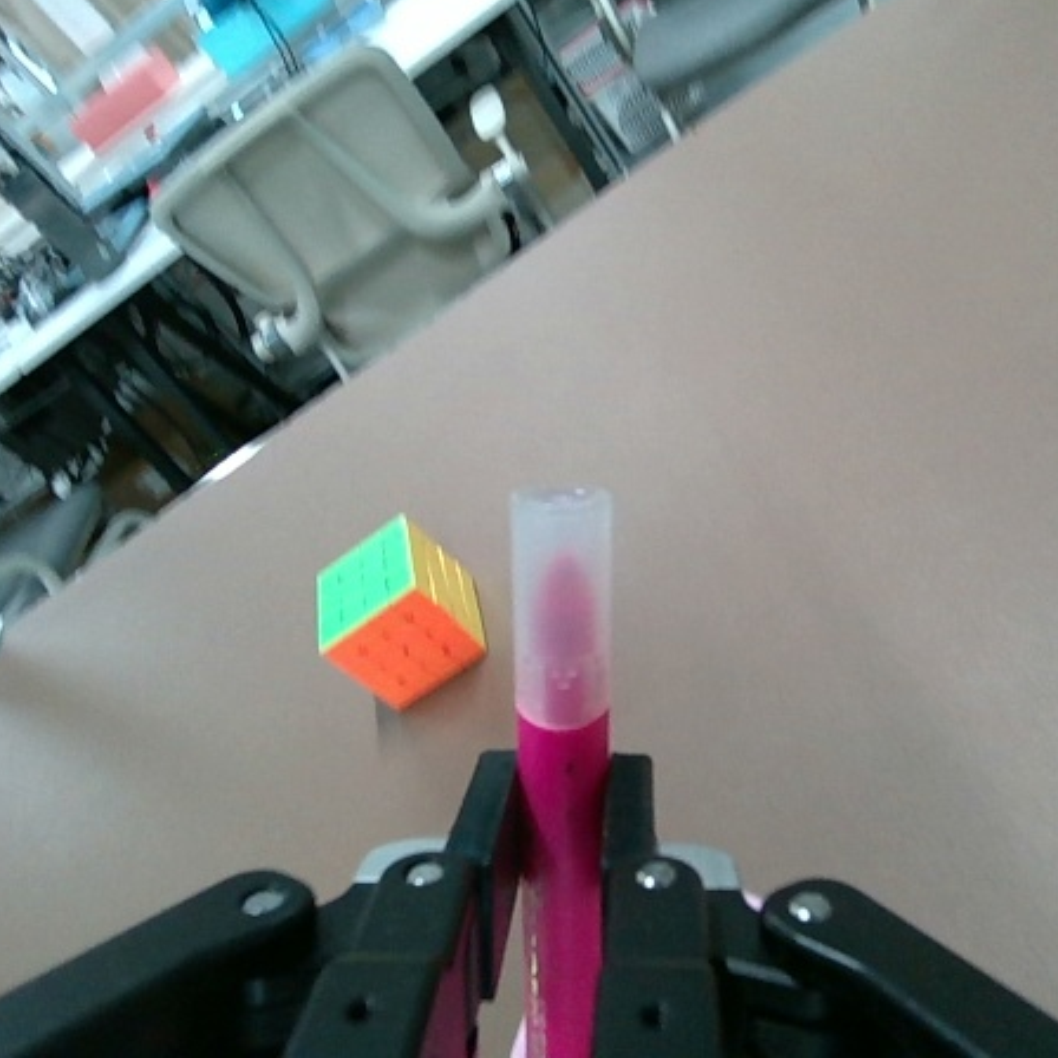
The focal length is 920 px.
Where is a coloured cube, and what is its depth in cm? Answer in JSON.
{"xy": [402, 622], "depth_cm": 44.5}
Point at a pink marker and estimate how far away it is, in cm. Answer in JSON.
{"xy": [558, 525], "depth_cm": 12.8}
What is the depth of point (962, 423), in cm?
39.8
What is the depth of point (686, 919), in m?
0.11
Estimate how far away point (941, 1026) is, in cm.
9.0
